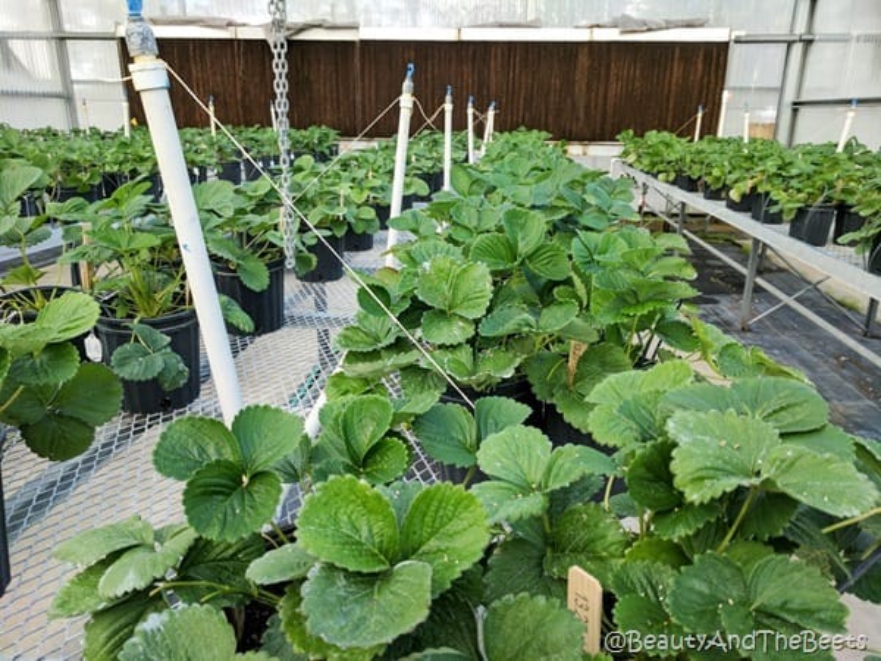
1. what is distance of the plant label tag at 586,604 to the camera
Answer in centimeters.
approx. 68.5 centimeters
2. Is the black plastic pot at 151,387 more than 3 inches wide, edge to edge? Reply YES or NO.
YES
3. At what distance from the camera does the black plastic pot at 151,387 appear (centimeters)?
approx. 158.0 centimeters
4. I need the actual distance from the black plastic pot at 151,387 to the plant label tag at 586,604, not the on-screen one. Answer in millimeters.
approx. 1093 millimeters
